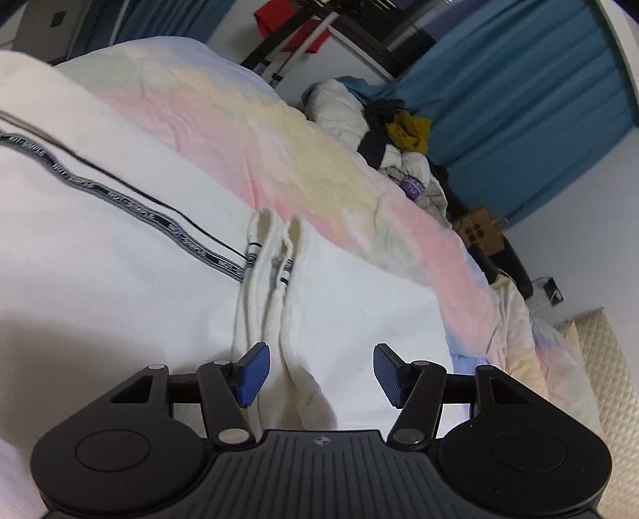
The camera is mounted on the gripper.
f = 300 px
In this picture, how far from the camera is pixel (199, 337)?

Approx. 0.17m

For pixel (336, 337) and pixel (469, 151), whose distance to the camera is larger?

Pixel (469, 151)

At which pixel can you see a white garment, and how far away, in metres?

(120, 287), 0.14m

